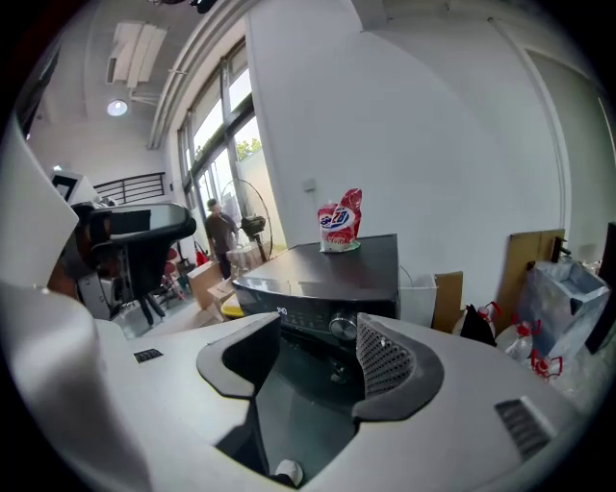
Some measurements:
Depth to pixel (200, 206), please. [mm] Just the number.
=> 2854
Where along the depth axis is pixel (339, 240), counting from the camera, in mm? Just the number.
=> 556
Point to the dial.
=> (344, 327)
